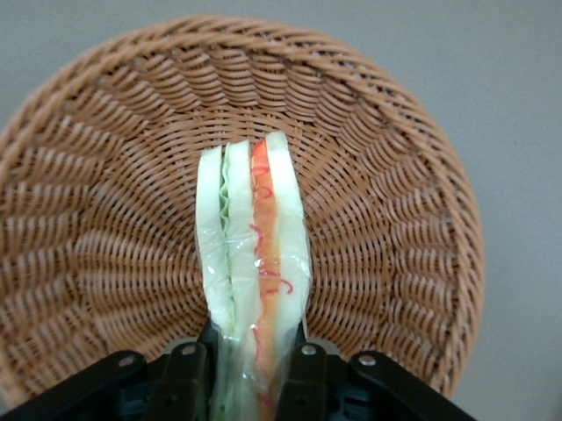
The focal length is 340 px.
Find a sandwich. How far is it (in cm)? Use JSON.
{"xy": [255, 237], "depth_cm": 15.0}
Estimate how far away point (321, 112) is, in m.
0.207
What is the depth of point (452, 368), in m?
0.197
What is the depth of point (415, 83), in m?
0.233
